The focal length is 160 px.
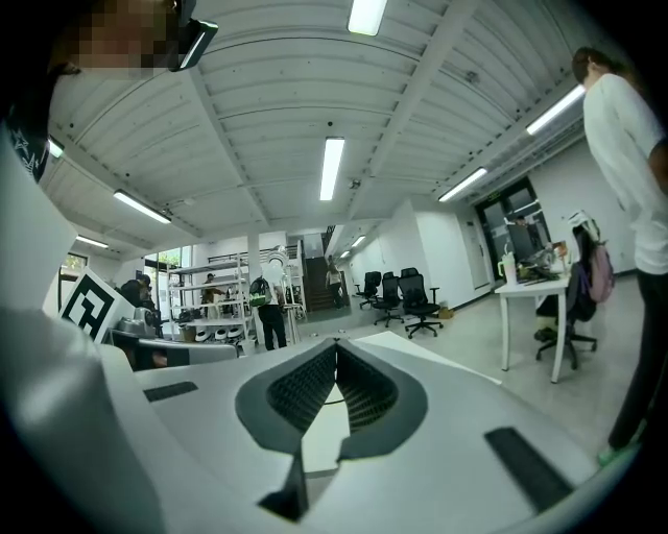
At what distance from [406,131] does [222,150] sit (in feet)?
7.626

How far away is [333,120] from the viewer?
1.446 meters

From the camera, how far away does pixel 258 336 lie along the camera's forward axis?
10.296ft

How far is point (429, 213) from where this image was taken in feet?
10.780

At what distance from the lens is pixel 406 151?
6.661 ft

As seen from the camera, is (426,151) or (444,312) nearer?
(426,151)

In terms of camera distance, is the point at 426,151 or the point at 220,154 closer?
the point at 220,154

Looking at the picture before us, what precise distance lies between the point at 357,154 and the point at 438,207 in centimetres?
259.5

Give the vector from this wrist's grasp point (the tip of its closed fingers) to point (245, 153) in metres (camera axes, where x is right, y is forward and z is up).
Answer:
(-1.179, 1.550, 1.531)

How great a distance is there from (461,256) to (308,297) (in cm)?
462.3

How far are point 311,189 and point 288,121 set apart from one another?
4.654 ft

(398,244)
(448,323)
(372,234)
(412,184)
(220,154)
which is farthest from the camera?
(372,234)

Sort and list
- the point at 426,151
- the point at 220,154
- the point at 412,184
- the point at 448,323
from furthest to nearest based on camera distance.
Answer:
1. the point at 412,184
2. the point at 448,323
3. the point at 426,151
4. the point at 220,154

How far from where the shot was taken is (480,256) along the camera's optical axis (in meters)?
3.422

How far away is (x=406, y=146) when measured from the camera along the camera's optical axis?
1.920 m

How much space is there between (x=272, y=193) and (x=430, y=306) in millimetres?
3408

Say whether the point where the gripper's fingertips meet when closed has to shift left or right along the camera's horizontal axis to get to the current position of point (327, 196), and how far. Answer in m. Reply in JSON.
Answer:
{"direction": "left", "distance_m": 0.131}

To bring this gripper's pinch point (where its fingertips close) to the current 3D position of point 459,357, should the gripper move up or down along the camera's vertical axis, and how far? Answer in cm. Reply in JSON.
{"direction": "down", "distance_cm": 102.8}

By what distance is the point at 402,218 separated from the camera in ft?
11.930

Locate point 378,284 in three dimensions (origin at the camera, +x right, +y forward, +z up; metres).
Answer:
(1.290, 4.698, -0.558)

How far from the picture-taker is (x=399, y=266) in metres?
4.035

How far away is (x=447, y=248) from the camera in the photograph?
10.523 ft

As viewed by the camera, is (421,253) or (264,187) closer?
(264,187)

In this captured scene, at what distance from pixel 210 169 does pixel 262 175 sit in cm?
79.2

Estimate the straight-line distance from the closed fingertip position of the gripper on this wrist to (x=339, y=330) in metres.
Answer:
3.754

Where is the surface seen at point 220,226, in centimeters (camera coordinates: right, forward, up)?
(-292.7, 344.2, 99.6)

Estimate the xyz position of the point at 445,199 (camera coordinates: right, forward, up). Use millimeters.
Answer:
(2247, 2739, 1366)
